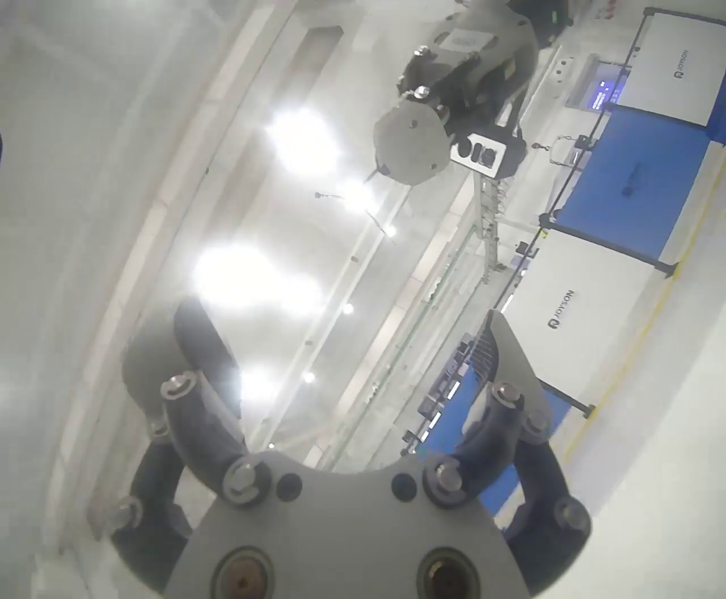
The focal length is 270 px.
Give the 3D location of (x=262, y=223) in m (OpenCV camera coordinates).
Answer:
(-1.710, -1.445, 5.119)

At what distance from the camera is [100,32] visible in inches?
120.79

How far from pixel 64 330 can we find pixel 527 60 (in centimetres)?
535.8

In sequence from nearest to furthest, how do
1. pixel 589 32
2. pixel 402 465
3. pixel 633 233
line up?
pixel 402 465, pixel 633 233, pixel 589 32

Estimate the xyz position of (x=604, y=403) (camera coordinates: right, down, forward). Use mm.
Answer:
(2081, 855, 2112)

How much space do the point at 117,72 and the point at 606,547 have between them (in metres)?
6.014

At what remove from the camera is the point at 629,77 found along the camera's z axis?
246.3cm

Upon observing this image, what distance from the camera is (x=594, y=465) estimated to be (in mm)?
1736

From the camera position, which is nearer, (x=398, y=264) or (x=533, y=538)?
(x=533, y=538)

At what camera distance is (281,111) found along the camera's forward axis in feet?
16.667

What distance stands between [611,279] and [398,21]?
5063 mm

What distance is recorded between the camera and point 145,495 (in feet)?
0.216

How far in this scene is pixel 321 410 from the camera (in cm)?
588.8

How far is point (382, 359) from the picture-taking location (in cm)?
597.7

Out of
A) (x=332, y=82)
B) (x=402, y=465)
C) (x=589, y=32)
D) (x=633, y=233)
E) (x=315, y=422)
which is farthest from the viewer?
(x=315, y=422)

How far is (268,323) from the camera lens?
4.899 m

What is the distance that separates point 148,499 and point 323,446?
21.846 ft

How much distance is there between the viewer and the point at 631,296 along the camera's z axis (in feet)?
7.510

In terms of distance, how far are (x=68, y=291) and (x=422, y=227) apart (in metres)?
6.162

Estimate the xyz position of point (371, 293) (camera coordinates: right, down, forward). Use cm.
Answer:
(37.2, -12.9, 550.7)

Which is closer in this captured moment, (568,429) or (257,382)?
(568,429)

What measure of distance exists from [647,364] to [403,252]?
4.287m

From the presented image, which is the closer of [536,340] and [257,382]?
[536,340]
